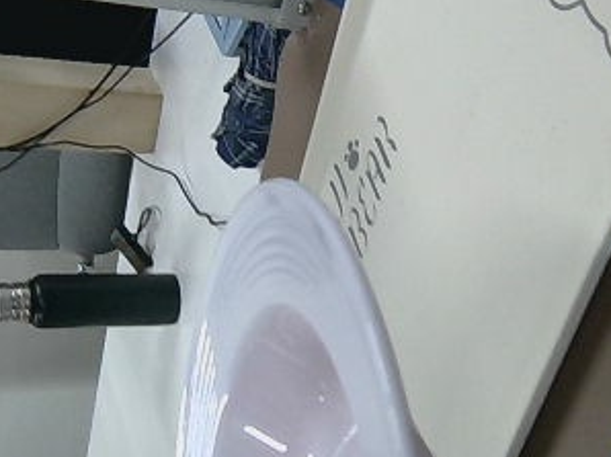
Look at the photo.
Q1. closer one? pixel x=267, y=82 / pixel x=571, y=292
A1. Pixel x=571, y=292.

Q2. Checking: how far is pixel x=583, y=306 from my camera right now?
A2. 40.9 cm.

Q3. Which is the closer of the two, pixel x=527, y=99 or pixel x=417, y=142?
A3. Pixel x=527, y=99.

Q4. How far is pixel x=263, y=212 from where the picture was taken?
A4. 22.8 cm.

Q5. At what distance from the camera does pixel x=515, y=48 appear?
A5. 45.7 cm.

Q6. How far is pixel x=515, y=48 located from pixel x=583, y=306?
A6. 13.2 cm.

